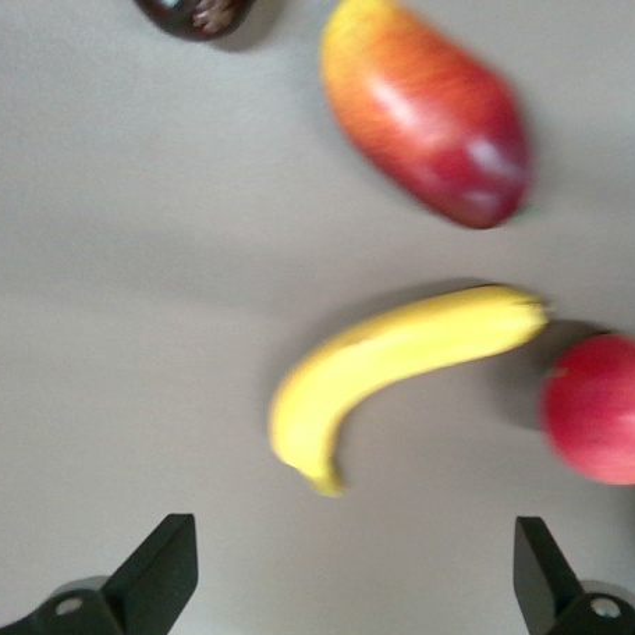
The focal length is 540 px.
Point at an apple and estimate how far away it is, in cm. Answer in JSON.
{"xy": [627, 414], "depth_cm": 26.0}
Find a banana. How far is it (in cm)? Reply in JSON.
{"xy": [482, 320], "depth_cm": 28.4}
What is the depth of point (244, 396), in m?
0.358
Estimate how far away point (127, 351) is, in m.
0.353
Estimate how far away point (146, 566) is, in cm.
12.1
